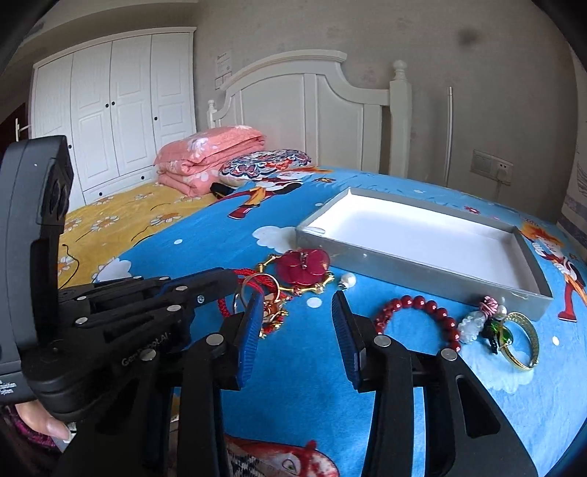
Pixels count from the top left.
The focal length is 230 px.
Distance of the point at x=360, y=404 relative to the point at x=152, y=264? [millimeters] ~272 millimeters
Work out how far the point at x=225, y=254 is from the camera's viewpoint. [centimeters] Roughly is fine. ~26 centimeters
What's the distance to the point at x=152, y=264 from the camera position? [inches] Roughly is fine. ~10 inches
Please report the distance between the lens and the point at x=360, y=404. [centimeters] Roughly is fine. ~11 centimeters
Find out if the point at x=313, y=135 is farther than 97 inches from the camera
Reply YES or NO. NO
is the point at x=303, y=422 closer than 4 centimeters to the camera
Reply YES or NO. NO
